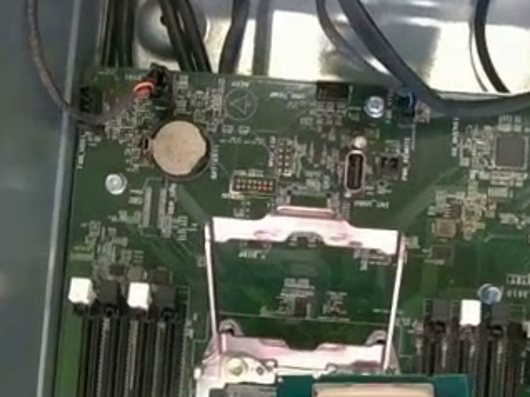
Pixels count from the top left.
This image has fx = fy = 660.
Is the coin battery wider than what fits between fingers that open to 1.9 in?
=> no
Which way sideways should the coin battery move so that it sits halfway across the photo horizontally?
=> right
